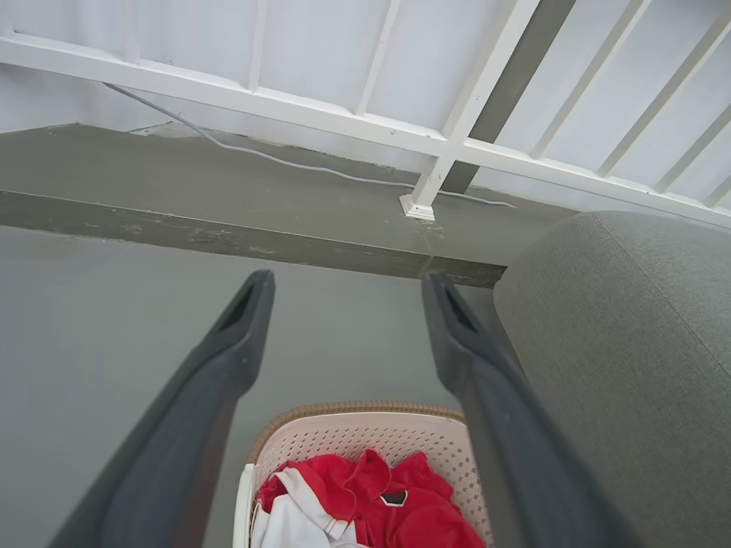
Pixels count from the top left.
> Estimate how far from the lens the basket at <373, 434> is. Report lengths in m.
I'd say 0.461 meters.
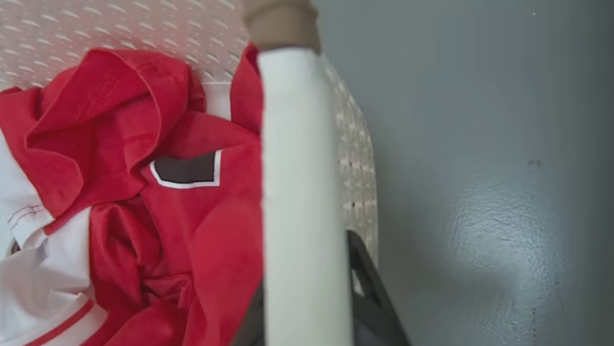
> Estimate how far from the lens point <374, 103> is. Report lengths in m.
I'd say 0.229 meters.
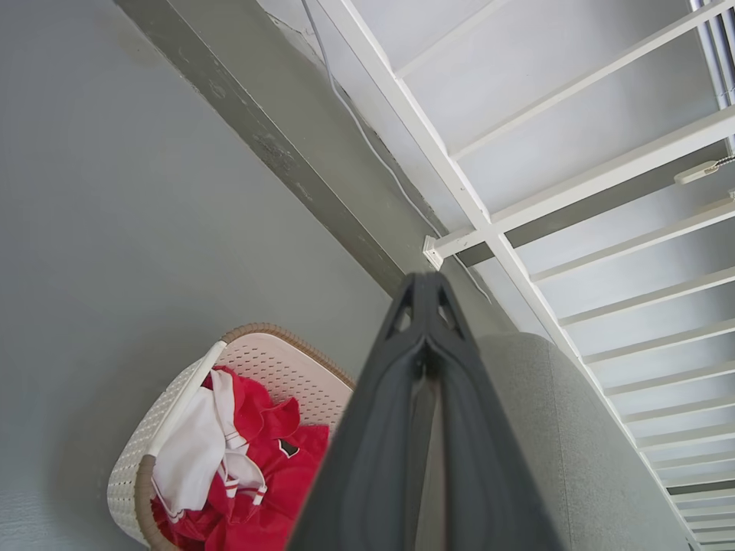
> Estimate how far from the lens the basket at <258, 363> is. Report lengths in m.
I'd say 0.495 meters.
